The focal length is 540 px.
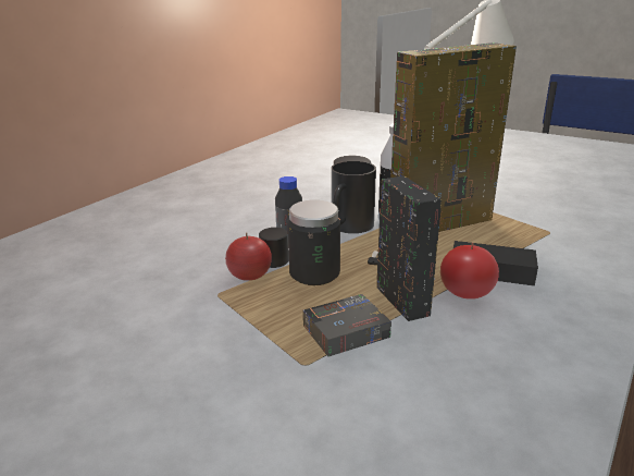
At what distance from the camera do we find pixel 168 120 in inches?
47.92

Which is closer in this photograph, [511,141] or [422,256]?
[422,256]

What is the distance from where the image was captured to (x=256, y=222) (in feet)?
3.29

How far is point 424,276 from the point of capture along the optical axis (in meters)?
0.69

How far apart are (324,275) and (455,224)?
30.3 cm

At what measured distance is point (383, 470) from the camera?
0.51 m

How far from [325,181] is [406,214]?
1.786ft

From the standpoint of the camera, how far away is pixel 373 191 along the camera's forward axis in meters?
0.94

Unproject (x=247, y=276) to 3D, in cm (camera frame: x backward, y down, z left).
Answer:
(-78.5, 5.6, 10.3)

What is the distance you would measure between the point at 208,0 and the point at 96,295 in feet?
2.59

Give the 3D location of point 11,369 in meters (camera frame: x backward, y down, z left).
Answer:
(-0.631, 0.160, 0.371)

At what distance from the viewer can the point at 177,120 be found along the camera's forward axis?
1.24 metres

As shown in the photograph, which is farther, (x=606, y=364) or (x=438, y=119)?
(x=438, y=119)

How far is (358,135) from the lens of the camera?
152.4 cm

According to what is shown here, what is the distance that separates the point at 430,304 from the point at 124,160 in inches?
29.68

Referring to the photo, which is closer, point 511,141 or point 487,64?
point 487,64

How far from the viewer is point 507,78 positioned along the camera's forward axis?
2.893 feet

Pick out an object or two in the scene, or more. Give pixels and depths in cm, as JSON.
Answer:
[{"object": "jar", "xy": [314, 242], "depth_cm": 76.0}, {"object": "box", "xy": [408, 245], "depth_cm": 67.9}]
